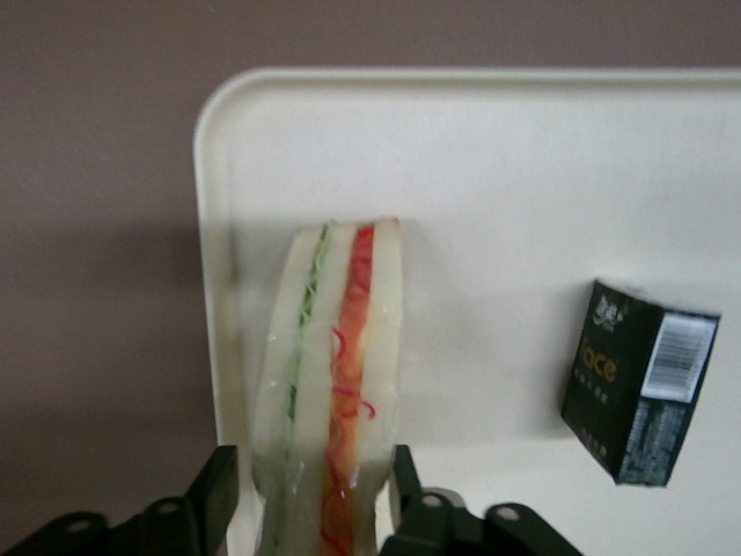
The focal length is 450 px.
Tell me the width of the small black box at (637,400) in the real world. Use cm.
5.5 cm
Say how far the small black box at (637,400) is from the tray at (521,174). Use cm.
10.8 cm
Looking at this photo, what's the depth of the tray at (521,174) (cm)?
20.8 cm
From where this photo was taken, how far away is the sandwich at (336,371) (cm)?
14.4 cm
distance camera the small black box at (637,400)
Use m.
0.177 m
